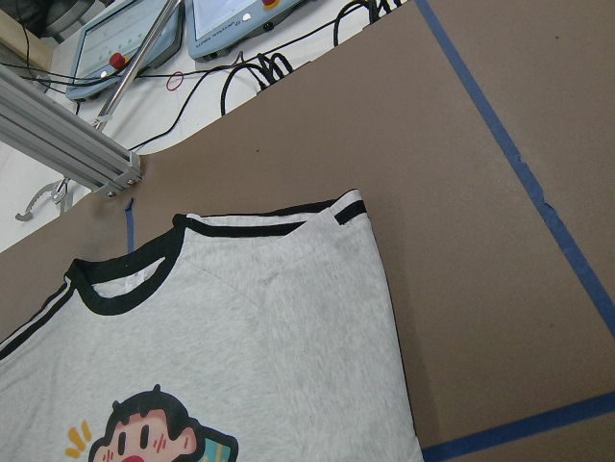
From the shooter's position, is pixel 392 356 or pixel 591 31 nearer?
pixel 392 356

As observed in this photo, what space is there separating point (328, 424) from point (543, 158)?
258mm

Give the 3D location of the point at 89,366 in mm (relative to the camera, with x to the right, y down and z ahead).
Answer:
(-232, 145, 470)

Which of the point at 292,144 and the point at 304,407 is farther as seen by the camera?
the point at 292,144

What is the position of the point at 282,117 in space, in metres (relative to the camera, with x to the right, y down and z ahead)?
(-0.029, -0.122, 0.488)

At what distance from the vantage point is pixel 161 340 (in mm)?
438

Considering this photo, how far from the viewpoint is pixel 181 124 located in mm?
750

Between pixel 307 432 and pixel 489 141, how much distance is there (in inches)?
10.67

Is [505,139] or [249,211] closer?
[505,139]

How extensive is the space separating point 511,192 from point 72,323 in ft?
1.571

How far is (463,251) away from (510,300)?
0.161 feet

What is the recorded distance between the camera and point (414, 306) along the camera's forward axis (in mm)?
339

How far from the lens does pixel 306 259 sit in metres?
0.394

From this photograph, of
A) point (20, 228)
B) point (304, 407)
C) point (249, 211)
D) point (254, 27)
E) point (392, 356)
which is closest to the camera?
point (392, 356)

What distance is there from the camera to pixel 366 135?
425mm

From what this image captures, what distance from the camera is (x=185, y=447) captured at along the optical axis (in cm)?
38.0

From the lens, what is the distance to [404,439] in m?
0.299

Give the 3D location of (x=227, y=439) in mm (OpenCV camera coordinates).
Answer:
(-67, 172, 364)

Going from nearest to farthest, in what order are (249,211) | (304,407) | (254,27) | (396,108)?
(304,407) < (396,108) < (249,211) < (254,27)

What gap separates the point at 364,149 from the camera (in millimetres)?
419

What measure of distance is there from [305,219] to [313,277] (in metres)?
0.059

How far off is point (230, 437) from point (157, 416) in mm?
85

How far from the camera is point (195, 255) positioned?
0.461 m
